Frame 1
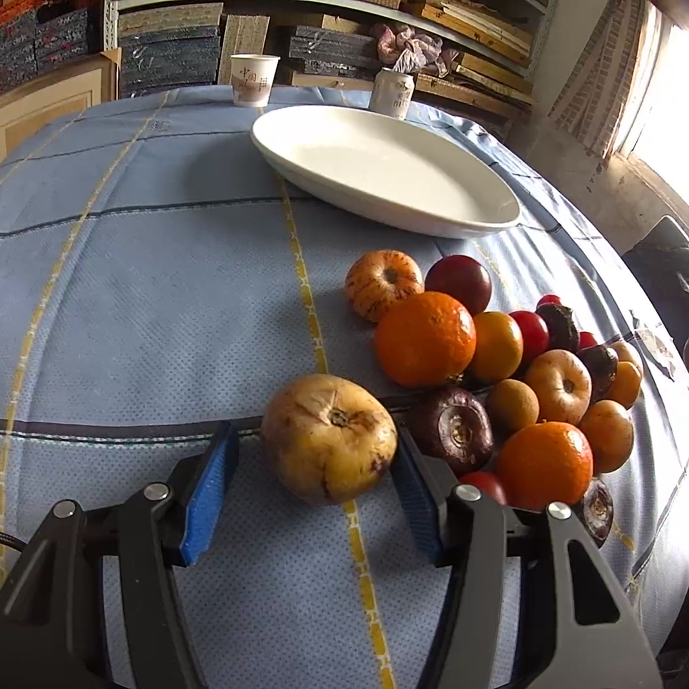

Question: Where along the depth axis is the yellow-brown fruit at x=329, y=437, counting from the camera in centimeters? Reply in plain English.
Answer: The yellow-brown fruit at x=329, y=437 sits 9.6cm from the camera.

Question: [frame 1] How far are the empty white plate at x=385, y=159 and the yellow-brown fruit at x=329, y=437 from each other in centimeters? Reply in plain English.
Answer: The direct distance between the empty white plate at x=385, y=159 and the yellow-brown fruit at x=329, y=437 works out to 31.5cm.

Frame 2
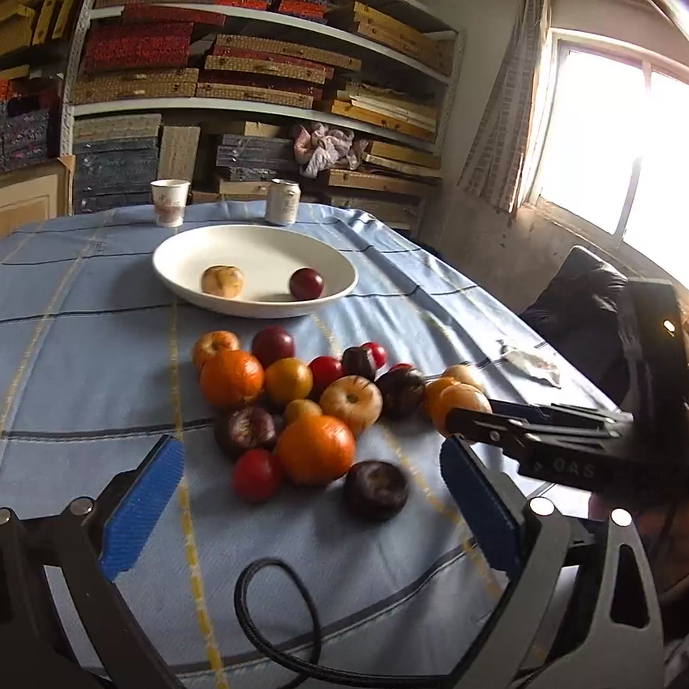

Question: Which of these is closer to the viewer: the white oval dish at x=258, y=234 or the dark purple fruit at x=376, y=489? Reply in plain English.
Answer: Measured from the camera, the closer of the white oval dish at x=258, y=234 and the dark purple fruit at x=376, y=489 is the dark purple fruit.

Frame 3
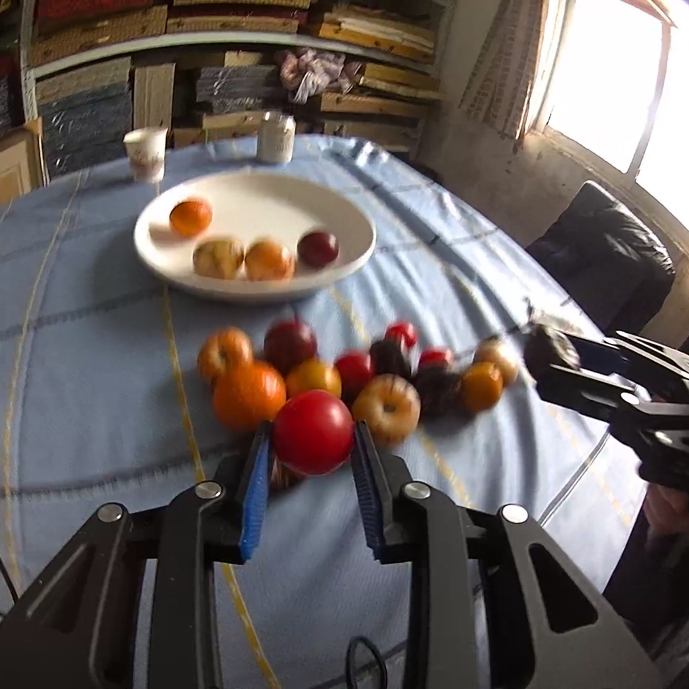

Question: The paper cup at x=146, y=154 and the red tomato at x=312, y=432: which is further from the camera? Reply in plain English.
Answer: Of the paper cup at x=146, y=154 and the red tomato at x=312, y=432, the more remote from the camera is the paper cup.

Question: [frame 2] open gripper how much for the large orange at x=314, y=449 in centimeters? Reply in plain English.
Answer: A gripper closing on the large orange at x=314, y=449 needs an opening of about 4.6cm.

